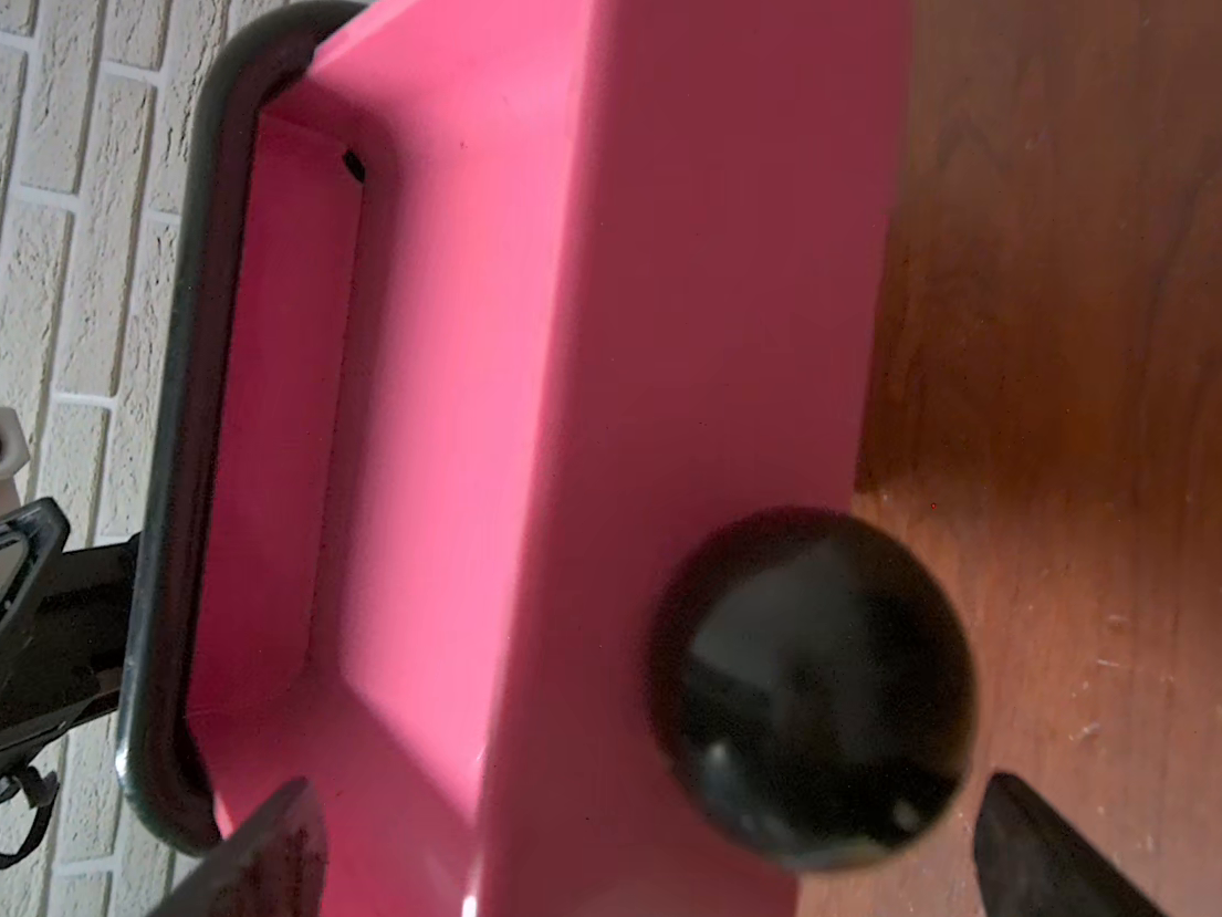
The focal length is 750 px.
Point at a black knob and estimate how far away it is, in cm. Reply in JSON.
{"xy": [811, 650], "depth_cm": 5.9}
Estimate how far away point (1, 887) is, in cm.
59.3
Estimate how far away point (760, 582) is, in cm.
6.4
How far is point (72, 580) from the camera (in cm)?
29.1
